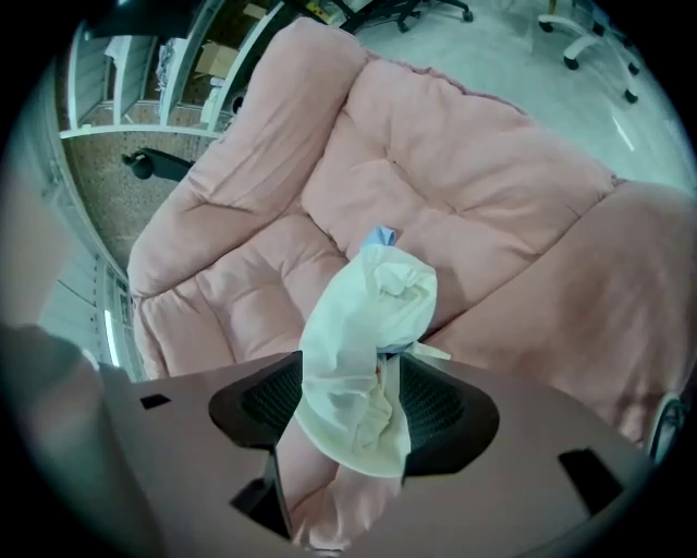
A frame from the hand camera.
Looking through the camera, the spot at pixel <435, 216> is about 0.222 m away.
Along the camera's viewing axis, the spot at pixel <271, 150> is 0.228 m out.
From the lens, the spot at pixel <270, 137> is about 0.210 m away.
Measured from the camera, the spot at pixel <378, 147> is 0.238 m away.
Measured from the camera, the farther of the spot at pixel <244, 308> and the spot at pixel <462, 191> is the spot at pixel <244, 308>.
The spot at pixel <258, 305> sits 0.290 m from the camera.
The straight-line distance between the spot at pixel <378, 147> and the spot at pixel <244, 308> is 0.384 m.
